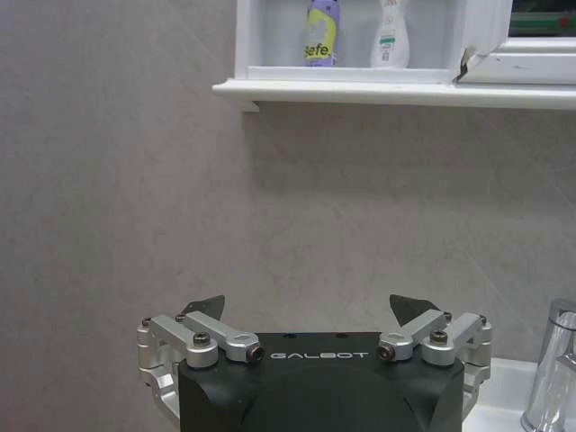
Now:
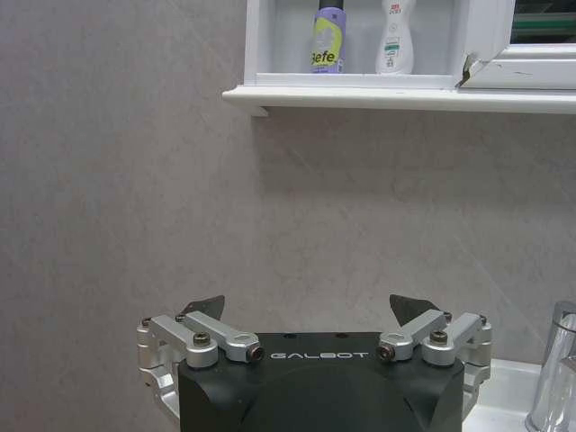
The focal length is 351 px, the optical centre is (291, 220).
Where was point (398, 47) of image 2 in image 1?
[393, 40]
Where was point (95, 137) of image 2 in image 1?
[79, 133]
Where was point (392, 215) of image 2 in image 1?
[387, 213]
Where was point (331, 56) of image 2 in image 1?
[325, 49]
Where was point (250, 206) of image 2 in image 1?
[242, 204]
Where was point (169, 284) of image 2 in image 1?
[158, 286]
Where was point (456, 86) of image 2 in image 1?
[454, 81]
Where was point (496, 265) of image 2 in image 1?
[492, 263]
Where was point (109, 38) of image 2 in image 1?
[92, 29]
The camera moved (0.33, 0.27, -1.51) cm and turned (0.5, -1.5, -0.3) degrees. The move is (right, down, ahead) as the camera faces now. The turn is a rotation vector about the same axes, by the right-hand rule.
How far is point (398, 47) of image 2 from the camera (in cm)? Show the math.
Match in image 1: (393, 40)
Lens distortion: small
Corrected for the turn = (393, 40) rotated by (-0.5, 1.5, 0.3) degrees = (404, 43)
Shift in x = 404 - 398 = 6 px, too small to triangulate
Estimated depth ≈ 44.1 cm
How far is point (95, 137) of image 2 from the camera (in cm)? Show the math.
Match in image 1: (79, 133)
Lens distortion: small
Corrected for the turn = (79, 133) rotated by (-0.5, 1.5, 0.3) degrees = (92, 136)
Shift in x = 92 - 95 = -3 px, too small to triangulate
Estimated depth ≈ 61.1 cm
